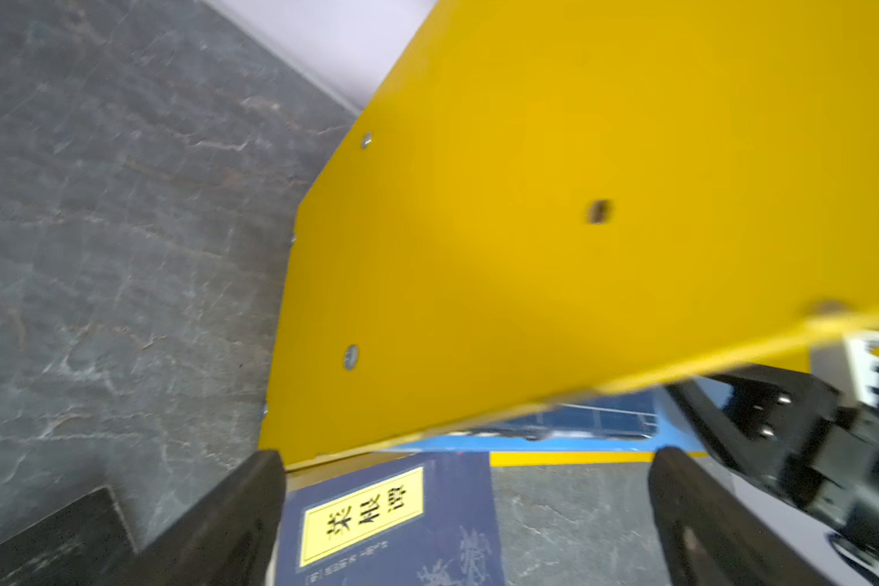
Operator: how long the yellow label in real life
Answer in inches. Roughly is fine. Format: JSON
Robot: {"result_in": 4}
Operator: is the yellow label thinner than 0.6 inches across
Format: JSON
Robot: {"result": false}
